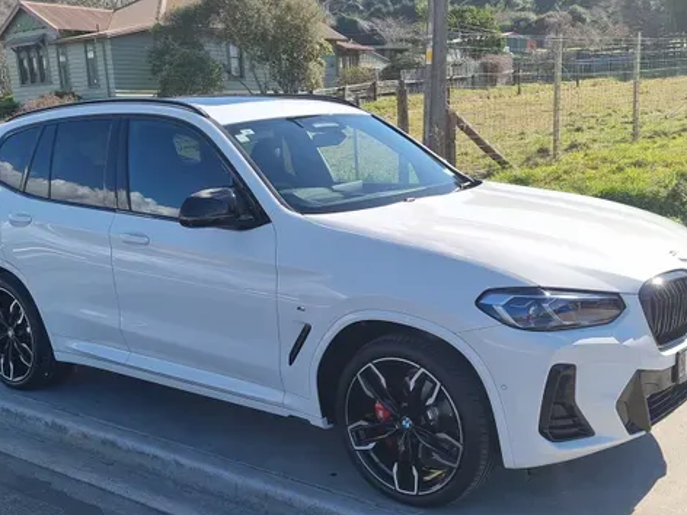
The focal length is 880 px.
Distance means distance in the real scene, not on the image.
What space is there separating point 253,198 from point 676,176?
799cm

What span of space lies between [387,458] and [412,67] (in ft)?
161

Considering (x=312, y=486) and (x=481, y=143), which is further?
(x=481, y=143)

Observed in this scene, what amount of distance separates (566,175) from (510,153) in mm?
2365

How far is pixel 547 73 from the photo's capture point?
24392mm

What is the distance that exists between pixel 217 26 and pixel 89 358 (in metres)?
30.7

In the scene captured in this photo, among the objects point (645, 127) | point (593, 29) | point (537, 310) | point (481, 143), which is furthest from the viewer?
point (593, 29)

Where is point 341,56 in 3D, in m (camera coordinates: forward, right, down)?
(51.38, -0.13, -11.69)

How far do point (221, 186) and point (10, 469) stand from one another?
79.3 inches

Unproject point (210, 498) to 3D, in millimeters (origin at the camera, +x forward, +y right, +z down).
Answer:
(4393, -672, 1215)

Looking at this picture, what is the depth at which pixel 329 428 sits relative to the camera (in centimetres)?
457

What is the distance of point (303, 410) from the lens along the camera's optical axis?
4.15 meters

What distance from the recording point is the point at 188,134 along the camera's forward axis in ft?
15.5

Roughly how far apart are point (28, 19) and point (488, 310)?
42982 mm

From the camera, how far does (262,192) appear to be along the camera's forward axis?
14.0 feet

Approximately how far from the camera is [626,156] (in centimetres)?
1285

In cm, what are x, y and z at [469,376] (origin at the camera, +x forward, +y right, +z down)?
(360, 52, 49)

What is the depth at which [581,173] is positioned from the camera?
39.4 ft

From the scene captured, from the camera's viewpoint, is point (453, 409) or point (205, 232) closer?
point (453, 409)

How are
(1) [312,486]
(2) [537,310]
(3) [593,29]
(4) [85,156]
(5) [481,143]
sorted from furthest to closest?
(3) [593,29]
(5) [481,143]
(4) [85,156]
(1) [312,486]
(2) [537,310]

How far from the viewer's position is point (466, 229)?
12.9 feet

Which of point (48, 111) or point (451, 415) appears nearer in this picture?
point (451, 415)

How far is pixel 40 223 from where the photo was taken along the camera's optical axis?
17.4 ft
